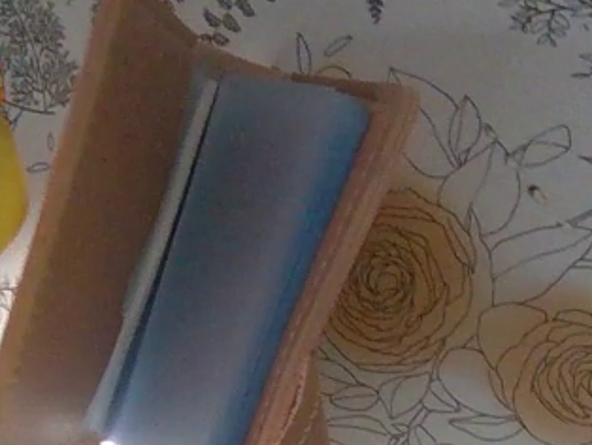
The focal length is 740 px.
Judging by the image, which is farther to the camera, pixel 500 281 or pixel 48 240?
pixel 500 281

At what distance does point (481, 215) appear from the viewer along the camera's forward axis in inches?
5.89

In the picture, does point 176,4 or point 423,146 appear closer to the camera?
point 423,146

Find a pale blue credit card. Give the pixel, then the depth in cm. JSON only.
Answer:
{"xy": [249, 276], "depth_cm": 11.3}

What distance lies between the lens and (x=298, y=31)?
172 millimetres

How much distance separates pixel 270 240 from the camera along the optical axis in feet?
0.368

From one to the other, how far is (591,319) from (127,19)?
96mm

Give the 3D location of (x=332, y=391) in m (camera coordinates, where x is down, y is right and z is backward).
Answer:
(0.037, 0.008, -0.161)

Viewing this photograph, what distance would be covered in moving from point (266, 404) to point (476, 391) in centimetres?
5.5

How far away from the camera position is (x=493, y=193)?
14.9 centimetres

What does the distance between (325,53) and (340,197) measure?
2.56 inches

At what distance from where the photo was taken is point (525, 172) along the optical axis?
5.78 inches

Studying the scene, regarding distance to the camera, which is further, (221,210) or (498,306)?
(498,306)

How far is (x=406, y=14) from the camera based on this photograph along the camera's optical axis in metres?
0.161

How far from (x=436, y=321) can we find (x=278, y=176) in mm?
56

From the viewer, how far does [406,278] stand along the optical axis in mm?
156

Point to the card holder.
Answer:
(61, 351)

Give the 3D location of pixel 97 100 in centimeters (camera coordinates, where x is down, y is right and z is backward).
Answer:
(-1.7, -2.7, -10.1)

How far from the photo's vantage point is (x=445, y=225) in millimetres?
153
